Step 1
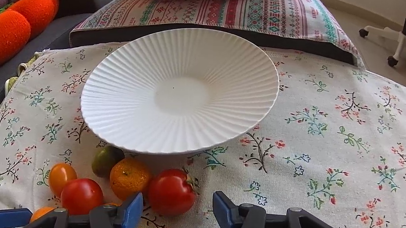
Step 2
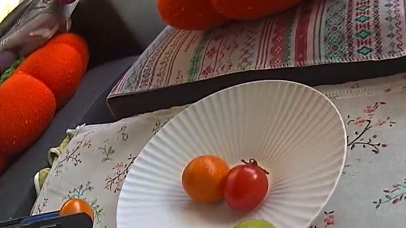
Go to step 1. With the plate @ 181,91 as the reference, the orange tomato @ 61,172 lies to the left in the picture.
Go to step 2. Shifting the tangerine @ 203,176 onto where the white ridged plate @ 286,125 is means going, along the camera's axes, 7 cm right, 5 cm up and 2 cm forward.
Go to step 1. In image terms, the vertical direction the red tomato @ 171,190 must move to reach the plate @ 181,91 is up.
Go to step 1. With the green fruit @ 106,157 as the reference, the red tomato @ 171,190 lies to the right in the picture.
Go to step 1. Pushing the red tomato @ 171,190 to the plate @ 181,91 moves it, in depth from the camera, farther
